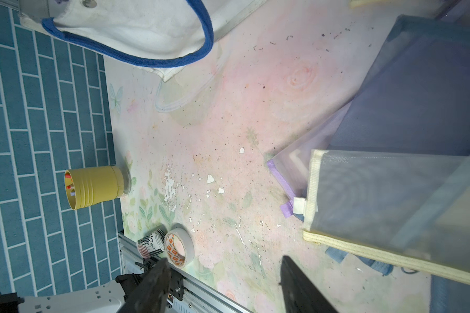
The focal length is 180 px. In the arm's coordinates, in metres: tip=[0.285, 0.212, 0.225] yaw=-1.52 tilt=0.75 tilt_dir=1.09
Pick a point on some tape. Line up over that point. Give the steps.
Tape: pixel (176, 237)
Spot straight below the gripper: (308, 191)
Error right in the image: about -0.301 m
Error up in the image: about -0.167 m
Image right, in the arm's axes = (cos(yaw), sin(yaw)) = (cos(-1.52), sin(-1.52)) = (0.051, -0.999)
Image up, in the arm's axes = (-sin(yaw), cos(yaw)) = (0.999, 0.051)
Move = error right * image right + error up * image up = -0.301 * (0.051, -0.999) + (-0.167) * (0.999, 0.051) = (-0.182, 0.292) m
Goal = tip + move = (0.285, 0.212) + (-0.182, 0.292) = (0.103, 0.504) m
Length of the move = sqrt((-0.182)^2 + 0.292^2) = 0.344 m
Lined up before moving (within 0.02 m)? 0.344 >= 0.02, so no
